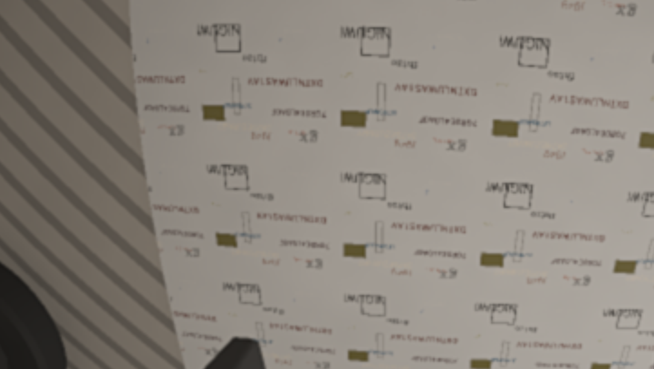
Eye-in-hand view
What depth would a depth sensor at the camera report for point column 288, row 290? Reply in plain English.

It's about 9.1 in away.

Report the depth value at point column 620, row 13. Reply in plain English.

Around 6.5 in.

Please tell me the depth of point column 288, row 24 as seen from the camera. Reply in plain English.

That's 7.5 in.

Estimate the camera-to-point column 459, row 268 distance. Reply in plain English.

That's 8.4 in.

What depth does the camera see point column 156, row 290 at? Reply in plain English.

Point column 156, row 290 sits about 9.8 in away.

